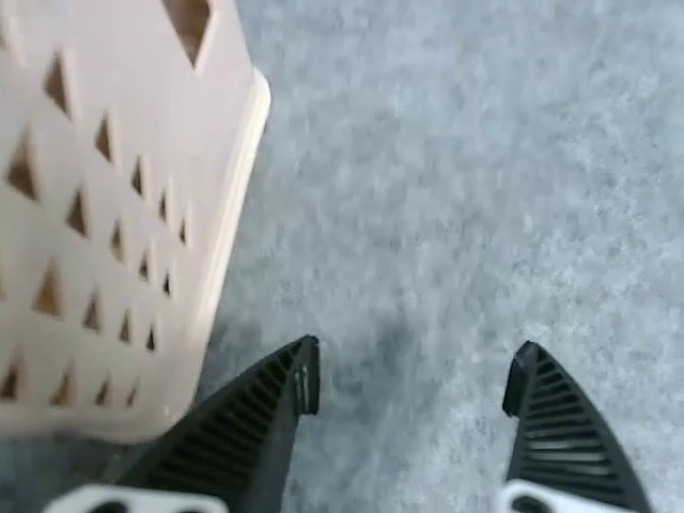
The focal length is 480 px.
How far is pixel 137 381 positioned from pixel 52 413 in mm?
30

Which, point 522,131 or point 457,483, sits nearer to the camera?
point 457,483

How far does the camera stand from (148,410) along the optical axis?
125 millimetres

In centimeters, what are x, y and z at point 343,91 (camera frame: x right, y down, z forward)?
(-0.4, -6.4, 18.5)

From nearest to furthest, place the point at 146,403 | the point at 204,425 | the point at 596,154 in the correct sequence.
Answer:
the point at 204,425 → the point at 146,403 → the point at 596,154

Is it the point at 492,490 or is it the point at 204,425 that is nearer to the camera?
the point at 204,425

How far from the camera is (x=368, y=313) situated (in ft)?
0.52

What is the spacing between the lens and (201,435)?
8.8cm

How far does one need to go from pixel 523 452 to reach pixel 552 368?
1.10 inches

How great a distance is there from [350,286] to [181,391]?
0.06 m

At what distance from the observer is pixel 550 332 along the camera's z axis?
0.16 meters

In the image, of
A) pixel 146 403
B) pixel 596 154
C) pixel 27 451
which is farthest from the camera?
pixel 596 154

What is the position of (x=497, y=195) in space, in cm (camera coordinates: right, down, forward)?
(5.1, -2.2, 17.2)

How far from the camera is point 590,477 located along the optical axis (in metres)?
0.08

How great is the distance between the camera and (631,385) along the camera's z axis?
0.15 metres

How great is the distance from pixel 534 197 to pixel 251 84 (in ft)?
0.35

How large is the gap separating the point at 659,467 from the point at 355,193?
129 millimetres

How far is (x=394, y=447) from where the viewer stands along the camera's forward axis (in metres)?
0.15

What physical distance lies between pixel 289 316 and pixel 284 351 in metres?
0.04

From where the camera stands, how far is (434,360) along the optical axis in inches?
6.09

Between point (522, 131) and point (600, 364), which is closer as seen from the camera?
point (600, 364)

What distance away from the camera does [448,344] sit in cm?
15.6

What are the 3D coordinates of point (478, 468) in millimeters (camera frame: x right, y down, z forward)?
(38, 63, 145)
